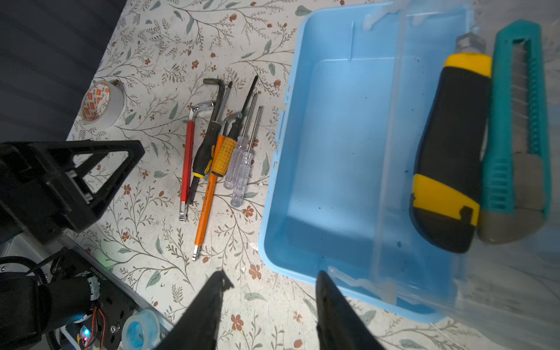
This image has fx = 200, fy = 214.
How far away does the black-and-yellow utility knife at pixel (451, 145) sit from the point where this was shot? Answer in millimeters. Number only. 141
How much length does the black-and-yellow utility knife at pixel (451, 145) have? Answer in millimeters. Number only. 142
